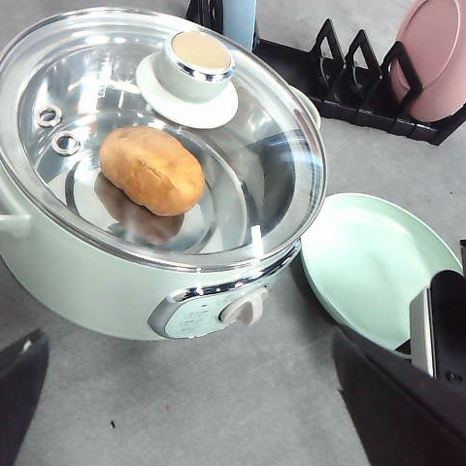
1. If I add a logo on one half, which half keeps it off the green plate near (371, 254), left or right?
Left
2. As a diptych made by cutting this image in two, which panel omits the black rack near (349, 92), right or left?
Left
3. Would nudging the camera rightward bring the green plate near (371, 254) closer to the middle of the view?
Yes
